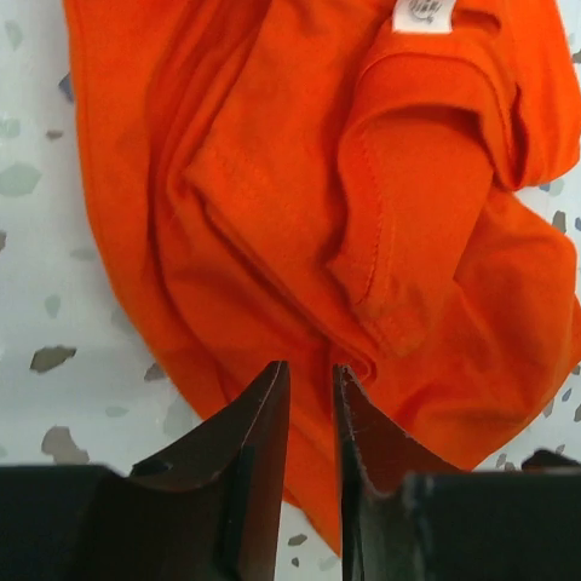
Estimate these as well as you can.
<question>What distance lies between the orange cloth at (x=401, y=218) and the tips of the gripper (mm)? No need to be exact.</question>
<answer>73 millimeters</answer>
